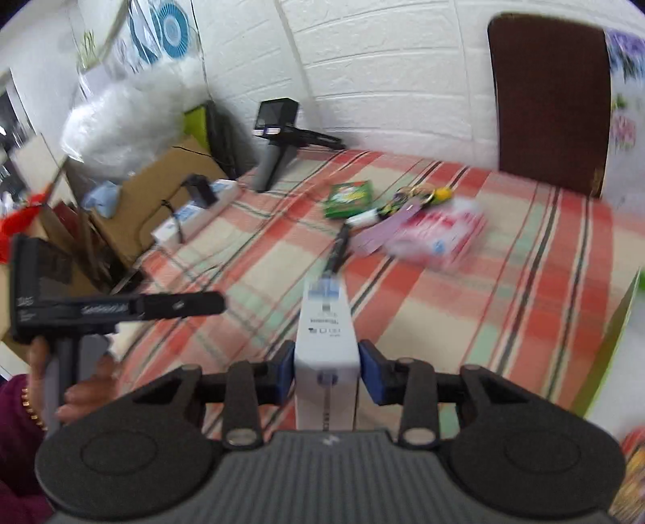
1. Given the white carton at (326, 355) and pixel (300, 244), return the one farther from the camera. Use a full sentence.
Checking the white carton at (326, 355) against pixel (300, 244), the farther from the camera turns out to be pixel (300, 244).
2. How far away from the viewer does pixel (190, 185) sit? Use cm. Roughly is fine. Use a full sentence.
Measured from the camera, pixel (190, 185) is 46 cm away.
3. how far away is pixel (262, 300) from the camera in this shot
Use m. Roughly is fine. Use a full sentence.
Measured from the camera, pixel (262, 300) is 0.34 m away.
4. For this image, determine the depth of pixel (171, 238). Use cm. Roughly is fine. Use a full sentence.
The depth of pixel (171, 238) is 48 cm.
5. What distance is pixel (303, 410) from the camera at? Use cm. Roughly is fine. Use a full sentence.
The camera sees pixel (303, 410) at a depth of 12 cm.
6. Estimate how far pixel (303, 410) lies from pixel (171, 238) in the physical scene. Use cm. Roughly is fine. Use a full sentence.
Going straight from pixel (171, 238) to pixel (303, 410) covers 47 cm.
